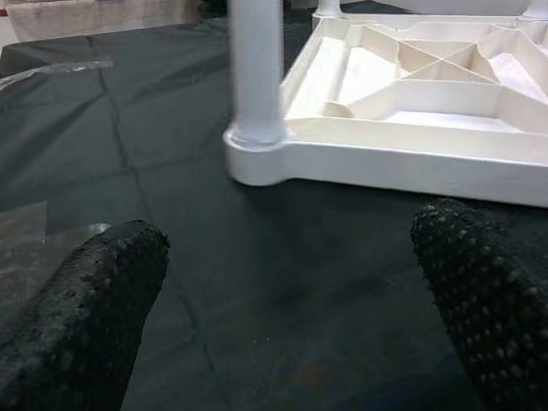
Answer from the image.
Which one is closer to the lens, the point at (134, 23) or the point at (468, 98), in this image?
=> The point at (468, 98)
Which one is closer to the lens, the point at (308, 85) or the point at (108, 180), in this image?
=> The point at (108, 180)
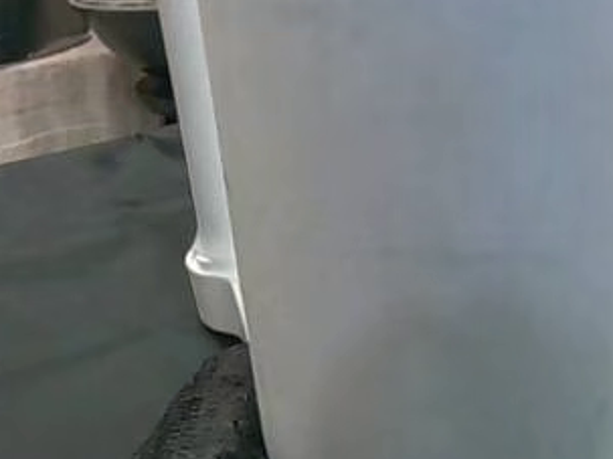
Which one is closer to the lens, the point at (195, 435) or the point at (108, 373), in this image?
=> The point at (195, 435)
Which one is closer to the lens, the point at (108, 92) or the point at (63, 385), in this image?
=> The point at (63, 385)
